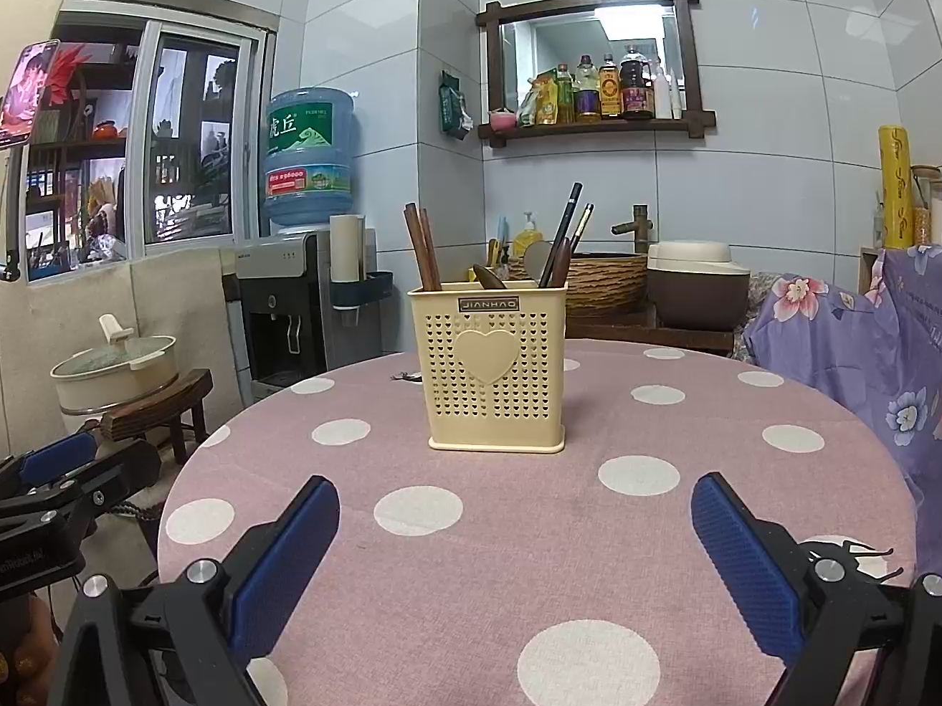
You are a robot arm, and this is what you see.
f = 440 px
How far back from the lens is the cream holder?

39.7 cm.

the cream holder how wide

13.2 cm.

